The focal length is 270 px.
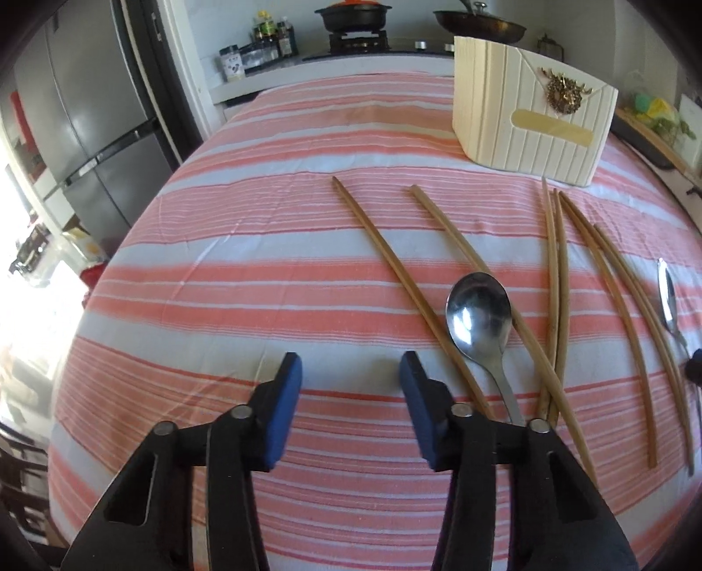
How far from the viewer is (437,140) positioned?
0.249 metres

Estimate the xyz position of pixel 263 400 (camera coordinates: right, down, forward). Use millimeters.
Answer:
(-28, 37, 82)

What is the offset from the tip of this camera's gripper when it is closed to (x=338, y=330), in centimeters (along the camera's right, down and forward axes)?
(-0.5, -1.4, 0.6)

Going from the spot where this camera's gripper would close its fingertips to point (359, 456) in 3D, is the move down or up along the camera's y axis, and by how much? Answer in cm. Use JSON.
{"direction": "down", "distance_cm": 3.5}

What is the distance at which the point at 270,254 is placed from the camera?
0.174m

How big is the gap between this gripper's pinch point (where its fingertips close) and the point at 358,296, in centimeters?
3.6

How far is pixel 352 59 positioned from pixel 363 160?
48.6 cm

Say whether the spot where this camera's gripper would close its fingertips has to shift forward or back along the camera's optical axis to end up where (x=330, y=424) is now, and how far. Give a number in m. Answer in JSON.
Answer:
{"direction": "back", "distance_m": 0.021}

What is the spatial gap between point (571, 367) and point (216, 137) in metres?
0.510

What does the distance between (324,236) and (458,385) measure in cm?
12.2

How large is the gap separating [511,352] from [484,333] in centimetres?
2.3

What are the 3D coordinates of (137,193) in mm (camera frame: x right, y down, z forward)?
(-784, -360, 732)

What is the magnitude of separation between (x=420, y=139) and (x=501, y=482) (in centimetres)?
29.7

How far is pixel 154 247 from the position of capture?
0.666ft

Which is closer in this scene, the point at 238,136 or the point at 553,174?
the point at 553,174

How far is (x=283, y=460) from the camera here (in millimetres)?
101

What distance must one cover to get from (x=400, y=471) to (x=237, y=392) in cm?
8.6

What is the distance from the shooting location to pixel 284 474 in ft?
0.317

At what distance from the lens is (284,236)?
18.3cm

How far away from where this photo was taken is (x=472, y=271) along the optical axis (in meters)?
0.149

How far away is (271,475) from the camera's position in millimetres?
96

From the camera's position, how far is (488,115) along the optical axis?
175mm

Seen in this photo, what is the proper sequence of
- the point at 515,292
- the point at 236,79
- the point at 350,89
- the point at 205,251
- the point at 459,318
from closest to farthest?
the point at 459,318 → the point at 515,292 → the point at 205,251 → the point at 350,89 → the point at 236,79

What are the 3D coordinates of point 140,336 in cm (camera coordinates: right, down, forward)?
(-14.6, 3.2, 14.7)

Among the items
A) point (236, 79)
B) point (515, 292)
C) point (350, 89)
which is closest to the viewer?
point (515, 292)

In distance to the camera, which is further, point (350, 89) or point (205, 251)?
point (350, 89)

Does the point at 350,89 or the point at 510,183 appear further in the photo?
the point at 350,89
